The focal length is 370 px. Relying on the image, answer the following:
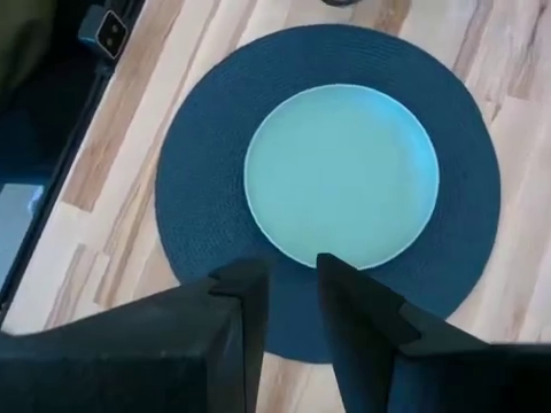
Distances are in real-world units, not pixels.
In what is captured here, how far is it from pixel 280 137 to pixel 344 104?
0.257 ft

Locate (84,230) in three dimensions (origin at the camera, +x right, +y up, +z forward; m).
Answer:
(-0.229, -0.028, 0.433)

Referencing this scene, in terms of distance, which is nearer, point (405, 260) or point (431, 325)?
point (431, 325)

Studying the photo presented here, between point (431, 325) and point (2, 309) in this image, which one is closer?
point (431, 325)

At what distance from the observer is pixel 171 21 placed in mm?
461

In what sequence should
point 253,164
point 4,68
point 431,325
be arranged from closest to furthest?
point 431,325, point 253,164, point 4,68

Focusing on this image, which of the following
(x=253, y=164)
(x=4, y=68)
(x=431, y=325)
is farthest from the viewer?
(x=4, y=68)

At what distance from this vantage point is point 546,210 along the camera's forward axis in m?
0.402

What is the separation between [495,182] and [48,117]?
650 millimetres

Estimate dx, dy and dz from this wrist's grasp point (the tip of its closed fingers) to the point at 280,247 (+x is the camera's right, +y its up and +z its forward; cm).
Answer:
(-0.1, -2.4, 28.3)

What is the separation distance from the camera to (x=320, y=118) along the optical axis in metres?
0.411

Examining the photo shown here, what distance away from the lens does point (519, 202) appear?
0.405 meters

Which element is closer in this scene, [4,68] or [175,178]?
[175,178]

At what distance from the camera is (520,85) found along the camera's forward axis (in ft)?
1.382

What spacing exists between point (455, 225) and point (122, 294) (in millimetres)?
378

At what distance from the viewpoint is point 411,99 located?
1.389 ft

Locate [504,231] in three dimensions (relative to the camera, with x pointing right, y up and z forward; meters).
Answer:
(0.243, -0.026, 0.402)

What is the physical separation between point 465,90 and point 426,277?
213mm

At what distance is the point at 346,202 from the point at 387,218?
0.046 m

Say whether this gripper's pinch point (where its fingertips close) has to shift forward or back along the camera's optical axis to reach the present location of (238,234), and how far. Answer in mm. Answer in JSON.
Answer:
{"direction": "forward", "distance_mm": 308}

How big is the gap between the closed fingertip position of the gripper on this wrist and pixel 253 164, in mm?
297

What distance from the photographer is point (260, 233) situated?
16.36 inches

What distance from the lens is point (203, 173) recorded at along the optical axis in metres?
0.429

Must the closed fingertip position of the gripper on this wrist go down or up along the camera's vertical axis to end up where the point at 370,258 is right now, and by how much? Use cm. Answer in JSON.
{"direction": "down", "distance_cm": 3.6}

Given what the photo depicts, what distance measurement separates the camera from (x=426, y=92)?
16.68 inches

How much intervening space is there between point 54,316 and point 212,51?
14.54 inches

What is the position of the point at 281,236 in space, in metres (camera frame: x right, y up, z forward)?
(0.006, -0.033, 0.400)
